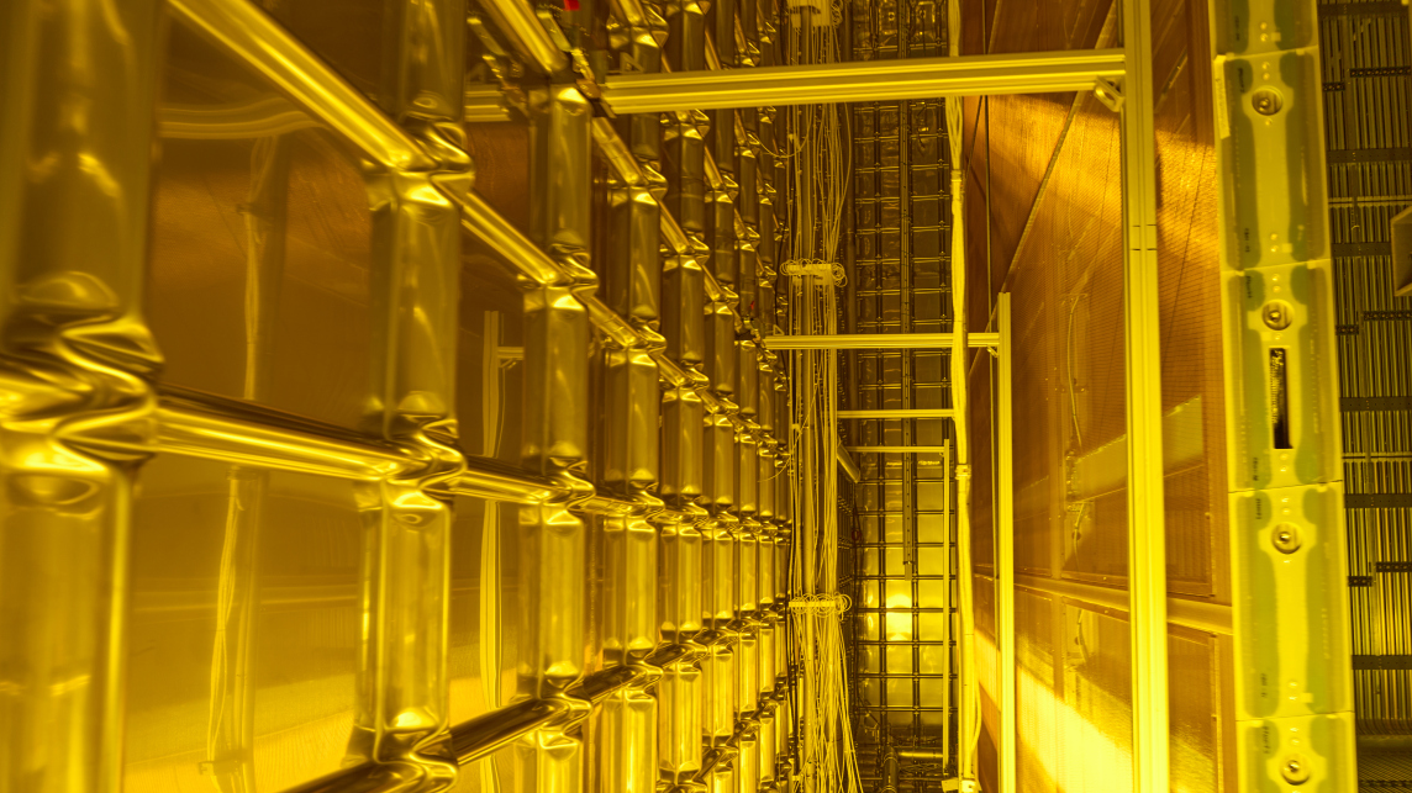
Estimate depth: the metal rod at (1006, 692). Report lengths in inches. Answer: 119.8 inches
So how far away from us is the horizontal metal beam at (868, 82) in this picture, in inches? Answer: 66.1 inches
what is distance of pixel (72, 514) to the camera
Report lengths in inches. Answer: 31.6 inches
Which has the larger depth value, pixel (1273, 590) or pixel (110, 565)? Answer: Pixel (1273, 590)
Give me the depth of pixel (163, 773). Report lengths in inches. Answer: 40.1 inches
